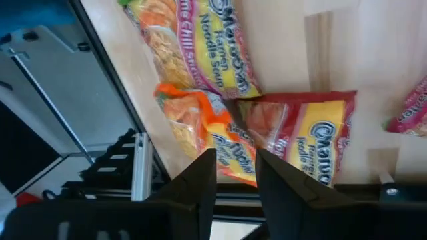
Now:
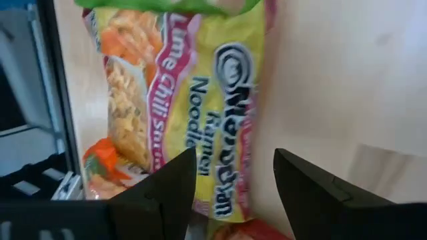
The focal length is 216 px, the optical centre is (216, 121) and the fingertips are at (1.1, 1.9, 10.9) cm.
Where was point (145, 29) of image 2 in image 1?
[163, 1]
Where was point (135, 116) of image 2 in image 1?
[173, 57]
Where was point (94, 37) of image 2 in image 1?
[134, 20]
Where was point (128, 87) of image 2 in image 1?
[164, 41]
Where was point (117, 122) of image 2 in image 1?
[164, 67]
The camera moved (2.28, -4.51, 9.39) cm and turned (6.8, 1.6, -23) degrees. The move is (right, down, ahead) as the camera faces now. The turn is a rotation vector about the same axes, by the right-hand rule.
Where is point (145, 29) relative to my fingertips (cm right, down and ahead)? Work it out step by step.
Match in image 1: (163, 1)
Lens distortion: small
Corrected for the turn = (163, 1) rotated by (-6.8, -1.6, 23) degrees = (204, 20)
Shift in x = 204 - 145 = 59 px
Pixels from centre = 204 - 216 = -12 px
Depth = (focal length · move right - pixels from centre · move ahead) / shift = (216 · 2.28 - (-12) · 9.39) / 59 = (492.48 - (-112.68)) / 59 = 605.16 / 59 = 10.3 cm
Right of the camera = (x - centre x) · depth / focal length = (145 - 216) · 10.3 / 216 = -3.4 cm
Down from the camera = (y - centre y) · depth / focal length = (29 - 121) · 10.3 / 216 = -4.4 cm
From the fingertips = (right, down, depth) - fingertips = (-3.4, -4.4, 10.3) - (1.1, 1.9, 10.9) = (-4.5, -6.3, -0.6) cm
Between the fingers? no
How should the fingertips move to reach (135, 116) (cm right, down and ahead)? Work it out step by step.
Match in image 1: (173, 57)
Lens distortion: small
Corrected for the turn = (173, 57) rotated by (-6.8, -1.6, 23) degrees = (191, 71)
Shift in x = 191 - 135 = 56 px
Pixels from centre = 191 - 216 = -25 px
Depth = (focal length · move right - pixels from centre · move ahead) / shift = (216 · 2.28 - (-25) · 9.39) / 56 = (492.48 - (-234.75)) / 56 = 727.23 / 56 = 13.0 cm
Right of the camera = (x - centre x) · depth / focal length = (135 - 216) · 13.0 / 216 = -4.9 cm
Down from the camera = (y - centre y) · depth / focal length = (116 - 121) · 13.0 / 216 = -0.3 cm
From the fingertips = (right, down, depth) - fingertips = (-4.9, -0.3, 13.0) - (1.1, 1.9, 10.9) = (-6.0, -2.2, 2.1) cm
Between the fingers? no
